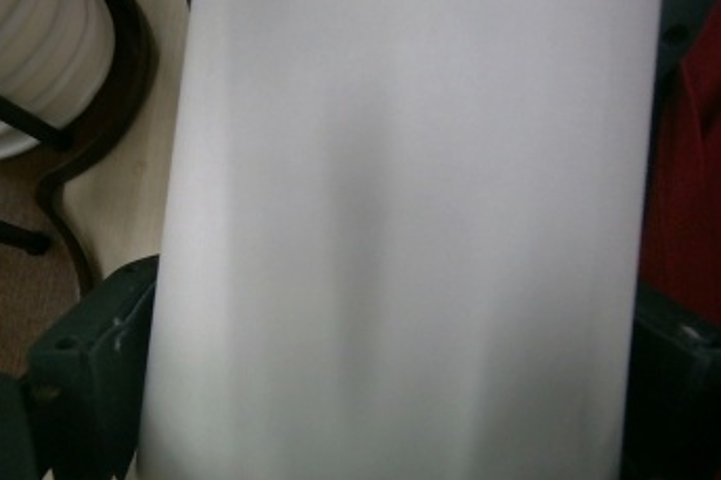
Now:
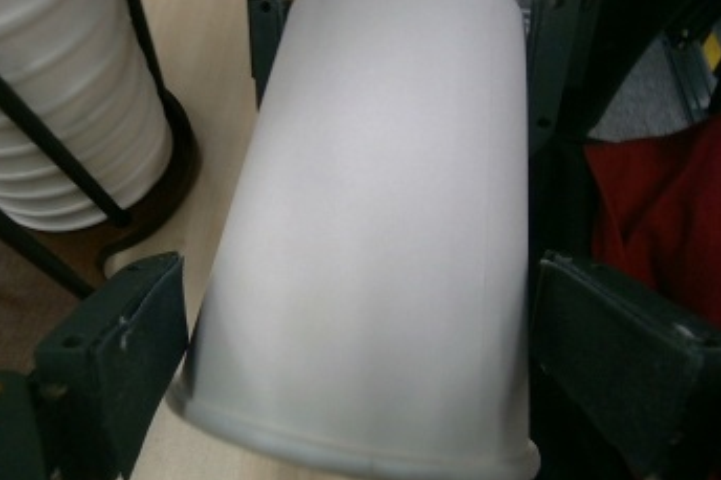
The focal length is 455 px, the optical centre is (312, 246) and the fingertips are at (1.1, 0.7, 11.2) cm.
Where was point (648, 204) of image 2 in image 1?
out of view
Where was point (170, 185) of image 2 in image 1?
[119, 90]
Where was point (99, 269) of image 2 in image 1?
[45, 207]
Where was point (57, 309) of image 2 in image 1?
out of view
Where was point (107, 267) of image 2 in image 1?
[56, 204]
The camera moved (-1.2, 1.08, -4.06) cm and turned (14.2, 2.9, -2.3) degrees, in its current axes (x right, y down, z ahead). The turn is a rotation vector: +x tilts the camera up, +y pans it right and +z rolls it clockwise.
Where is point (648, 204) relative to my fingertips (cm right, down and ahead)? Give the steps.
In image 1: out of view, so can't triangulate
Depth ≈ 26.8 cm
Right of the camera ≈ 20.0 cm
Down from the camera ≈ -2.5 cm
Offset = (right, down, depth) − fingertips = (20.0, -2.5, 26.8) − (1.1, 0.7, 11.2) = (18.9, -3.2, 15.6) cm
If I closed now, would that point be between the fingertips? no
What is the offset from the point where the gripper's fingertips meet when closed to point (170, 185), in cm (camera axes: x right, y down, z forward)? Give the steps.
In image 1: (119, 90)
Lens distortion: small
With the camera's turn undone = (119, 90) rotated by (-14.2, -2.9, 2.3) degrees = (106, 199)
Parallax in x = 106 − 170 = -64 px
Pixels from centre = 106 − 312 = -206 px
Depth = (focal length × move right − pixels from centre × move ahead) ÷ parallax = (455 × (-1.2) − (-206) × (-4.06)) ÷ (-64) = (-546 − 836.36) ÷ (-64) = -1382.36 ÷ (-64) = 21.6 cm
Right of the camera = (x − centre x) × depth ÷ focal length = (170 − 312) × 21.6 ÷ 455 = -6.7 cm
Down from the camera = (y − centre y) × depth ÷ focal length = (185 − 246) × 21.6 ÷ 455 = -2.9 cm
Offset = (right, down, depth) − fingertips = (-6.7, -2.9, 21.6) − (1.1, 0.7, 11.2) = (-7.8, -3.6, 10.4) cm
If I closed now, would that point be between the fingertips? no
